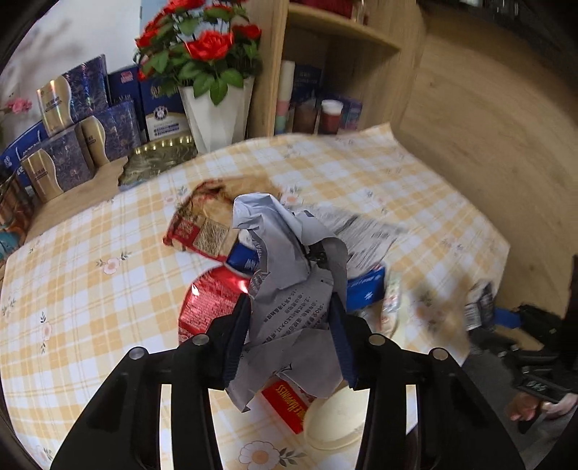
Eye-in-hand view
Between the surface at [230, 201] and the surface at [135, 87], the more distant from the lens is the surface at [135, 87].
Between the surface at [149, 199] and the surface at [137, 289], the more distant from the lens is the surface at [149, 199].
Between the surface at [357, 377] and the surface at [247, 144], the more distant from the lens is the surface at [247, 144].
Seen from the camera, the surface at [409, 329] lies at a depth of 24 cm.
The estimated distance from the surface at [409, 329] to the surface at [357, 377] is 24 cm.
